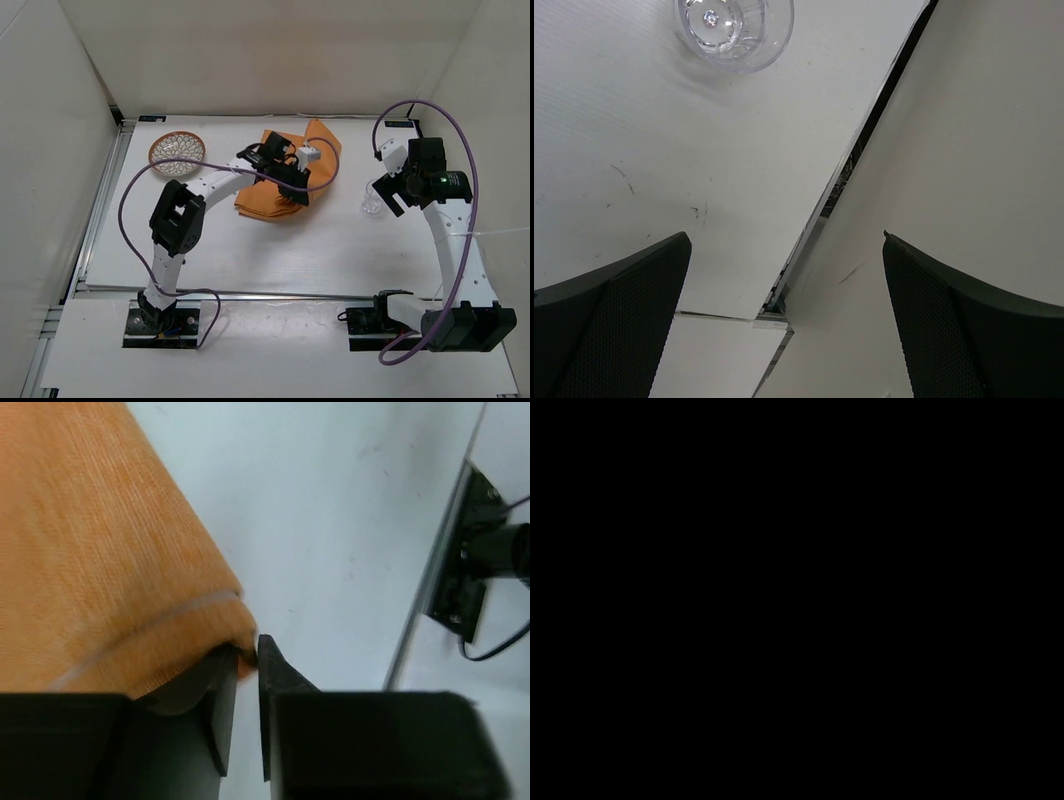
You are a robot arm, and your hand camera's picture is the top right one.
<question>Tell me which of the point at 820,106 and the point at 700,136 sits nearer to the lens.</question>
<answer>The point at 700,136</answer>
<question>depth check: the point at 1038,73 vs the point at 881,36, which is farther</question>
<answer>The point at 881,36</answer>
<question>How far from the camera would you say the point at 827,52 is, in inches?</question>
<answer>14.3 inches</answer>
